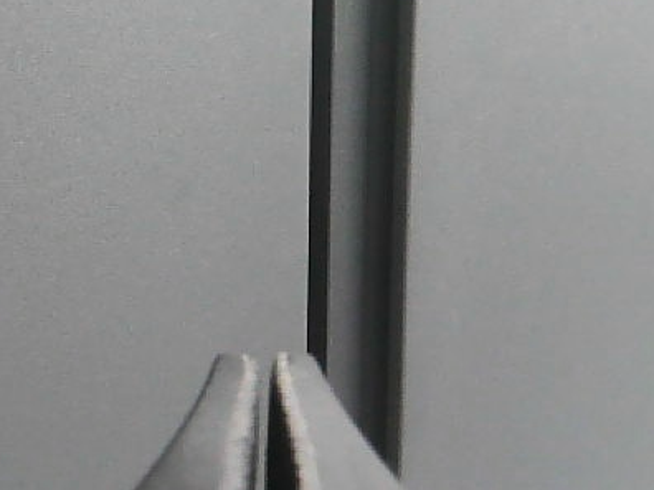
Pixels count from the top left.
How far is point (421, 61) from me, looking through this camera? ~0.421 m
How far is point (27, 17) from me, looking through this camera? ~0.312 m
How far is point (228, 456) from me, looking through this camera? ~0.086 m
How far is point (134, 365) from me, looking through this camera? ~0.377 m
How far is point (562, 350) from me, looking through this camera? ~0.515 m
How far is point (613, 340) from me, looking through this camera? ~0.536 m
